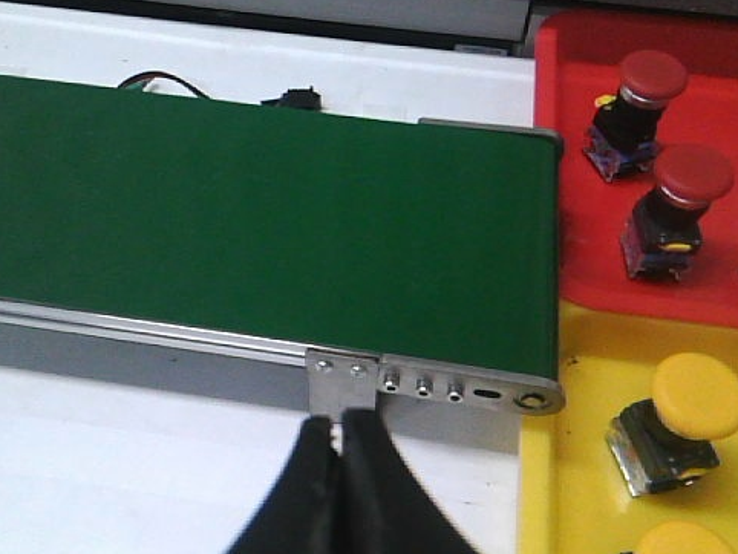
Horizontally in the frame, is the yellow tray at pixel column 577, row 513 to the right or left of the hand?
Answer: Right.
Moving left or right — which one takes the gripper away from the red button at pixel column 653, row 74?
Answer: Left.
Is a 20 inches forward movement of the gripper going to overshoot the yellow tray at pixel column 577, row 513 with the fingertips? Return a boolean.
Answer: True
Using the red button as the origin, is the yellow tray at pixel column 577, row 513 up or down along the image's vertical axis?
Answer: Down.
